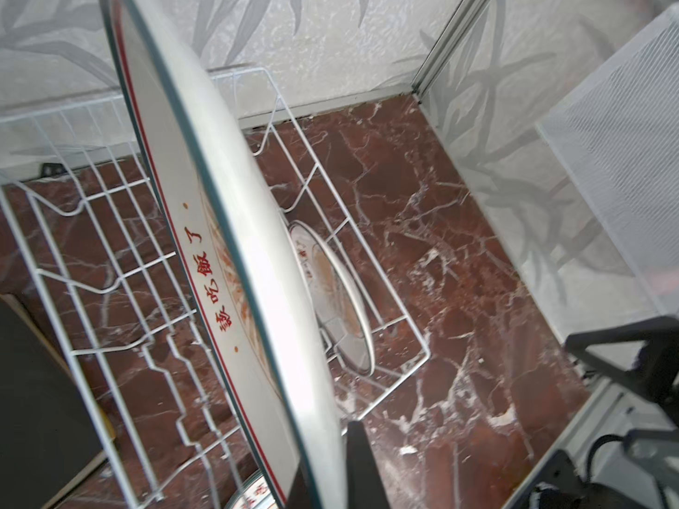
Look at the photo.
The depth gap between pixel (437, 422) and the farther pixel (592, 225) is 9 centimetres.
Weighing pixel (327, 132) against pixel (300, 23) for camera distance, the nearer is pixel (300, 23).
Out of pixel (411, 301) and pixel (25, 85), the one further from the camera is pixel (411, 301).
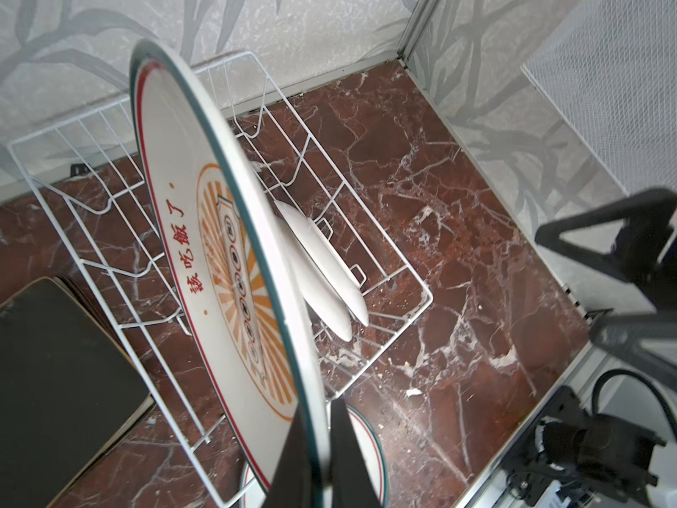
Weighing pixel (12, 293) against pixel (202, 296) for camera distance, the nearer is pixel (202, 296).
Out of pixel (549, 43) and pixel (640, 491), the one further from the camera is pixel (549, 43).
